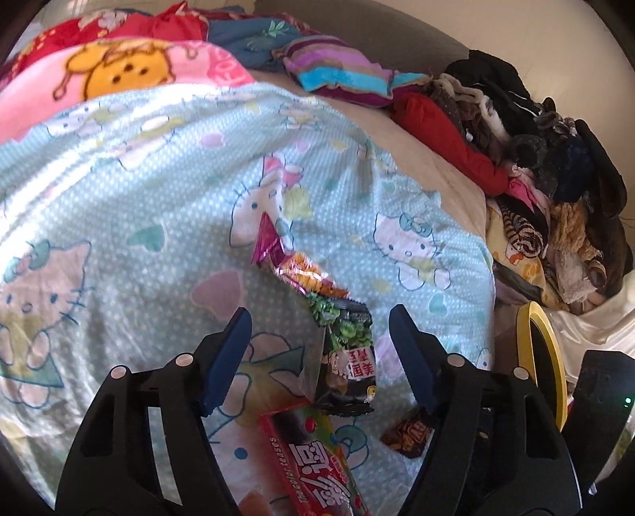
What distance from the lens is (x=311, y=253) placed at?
0.195 meters

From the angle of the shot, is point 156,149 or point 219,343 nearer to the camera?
point 219,343

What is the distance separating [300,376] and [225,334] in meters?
0.065

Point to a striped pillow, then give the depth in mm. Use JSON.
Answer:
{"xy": [341, 68], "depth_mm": 506}

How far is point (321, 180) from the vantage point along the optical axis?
0.261m

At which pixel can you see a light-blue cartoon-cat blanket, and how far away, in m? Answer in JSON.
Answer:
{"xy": [159, 191], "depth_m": 0.167}

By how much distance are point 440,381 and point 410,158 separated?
0.534 m

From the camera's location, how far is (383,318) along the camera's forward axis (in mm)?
180

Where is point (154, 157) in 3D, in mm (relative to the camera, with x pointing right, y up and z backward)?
(-150, 88, -176)

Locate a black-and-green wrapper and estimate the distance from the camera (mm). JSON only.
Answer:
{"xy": [349, 357], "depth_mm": 133}

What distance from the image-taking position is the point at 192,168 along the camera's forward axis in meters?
0.194

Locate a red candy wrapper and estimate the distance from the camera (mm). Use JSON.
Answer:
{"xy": [314, 457], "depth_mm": 83}

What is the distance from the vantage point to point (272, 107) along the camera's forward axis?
13.25 inches

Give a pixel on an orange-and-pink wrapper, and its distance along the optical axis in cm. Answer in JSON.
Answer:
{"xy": [294, 266], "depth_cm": 15.7}

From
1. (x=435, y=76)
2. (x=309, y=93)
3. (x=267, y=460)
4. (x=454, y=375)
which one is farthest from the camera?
(x=435, y=76)

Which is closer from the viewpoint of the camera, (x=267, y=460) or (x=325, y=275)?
(x=267, y=460)

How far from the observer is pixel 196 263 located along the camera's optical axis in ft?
0.493

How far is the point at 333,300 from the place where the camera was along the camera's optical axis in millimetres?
157

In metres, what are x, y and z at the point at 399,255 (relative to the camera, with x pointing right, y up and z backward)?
(0.089, -0.003, -0.254)

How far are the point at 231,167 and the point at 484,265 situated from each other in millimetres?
369

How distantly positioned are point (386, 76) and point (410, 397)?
36.47 inches

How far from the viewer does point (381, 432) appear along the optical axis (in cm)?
12.2
